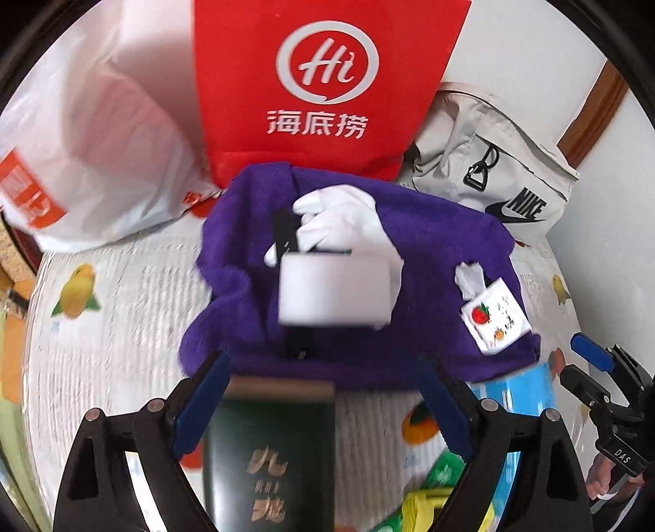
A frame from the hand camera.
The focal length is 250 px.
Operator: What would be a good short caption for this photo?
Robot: Cluttered tabletop with purple cloth and bags
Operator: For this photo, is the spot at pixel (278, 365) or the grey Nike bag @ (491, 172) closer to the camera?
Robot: spot at pixel (278, 365)
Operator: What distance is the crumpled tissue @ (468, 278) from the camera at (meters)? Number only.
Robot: 0.236
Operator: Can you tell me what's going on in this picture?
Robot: A gripper's jaws reach toward a crumpled purple cloth holding a white glove, a white object with a black strap and a small packet, with bags standing behind it.
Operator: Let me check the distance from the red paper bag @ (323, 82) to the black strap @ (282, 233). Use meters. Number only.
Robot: 0.145
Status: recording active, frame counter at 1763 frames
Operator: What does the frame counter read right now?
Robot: The frame counter reads 1763 frames.
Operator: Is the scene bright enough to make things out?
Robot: Yes, it is brightly and fairly evenly lit, and most objects are easy to make out.
